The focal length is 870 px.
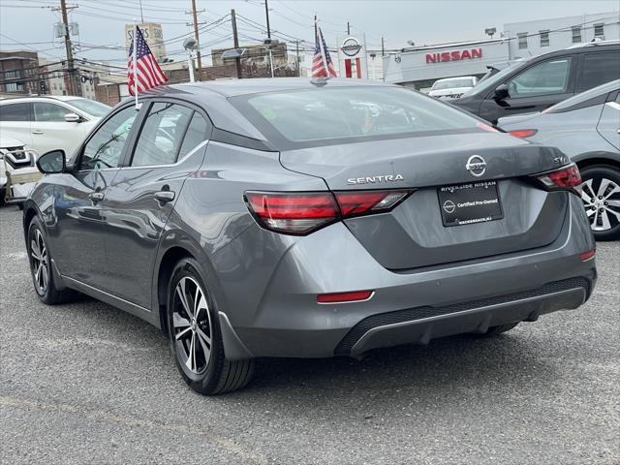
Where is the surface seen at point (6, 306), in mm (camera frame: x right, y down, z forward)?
(-2429, 593, 6996)

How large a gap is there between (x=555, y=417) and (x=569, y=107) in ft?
16.8

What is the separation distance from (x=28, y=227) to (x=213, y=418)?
3.64 metres

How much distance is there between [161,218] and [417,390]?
1.58 metres

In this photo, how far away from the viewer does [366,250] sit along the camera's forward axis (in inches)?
148

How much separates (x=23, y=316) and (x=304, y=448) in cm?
362

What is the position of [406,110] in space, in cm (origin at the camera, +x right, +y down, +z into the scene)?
(52, -66, 475)

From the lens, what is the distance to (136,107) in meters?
5.46

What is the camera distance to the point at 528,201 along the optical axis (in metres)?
4.12

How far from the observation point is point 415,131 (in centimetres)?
438

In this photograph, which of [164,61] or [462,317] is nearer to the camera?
[462,317]

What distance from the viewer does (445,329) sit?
3.89 m

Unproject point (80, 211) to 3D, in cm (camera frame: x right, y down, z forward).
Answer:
(-150, -14, 575)

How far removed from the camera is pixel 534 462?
345 centimetres

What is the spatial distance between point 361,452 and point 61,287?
364 centimetres

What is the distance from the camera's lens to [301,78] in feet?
17.7

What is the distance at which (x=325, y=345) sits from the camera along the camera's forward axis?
12.4 feet

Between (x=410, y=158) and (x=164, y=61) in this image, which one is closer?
(x=410, y=158)

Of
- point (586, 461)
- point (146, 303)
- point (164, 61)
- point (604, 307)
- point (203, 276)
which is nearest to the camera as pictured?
point (586, 461)

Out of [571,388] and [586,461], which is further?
[571,388]

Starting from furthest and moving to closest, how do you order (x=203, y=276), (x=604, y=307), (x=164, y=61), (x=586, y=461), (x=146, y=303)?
(x=164, y=61) > (x=604, y=307) > (x=146, y=303) > (x=203, y=276) > (x=586, y=461)

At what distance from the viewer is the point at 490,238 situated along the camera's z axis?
13.0 ft

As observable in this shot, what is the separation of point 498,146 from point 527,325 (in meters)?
1.79
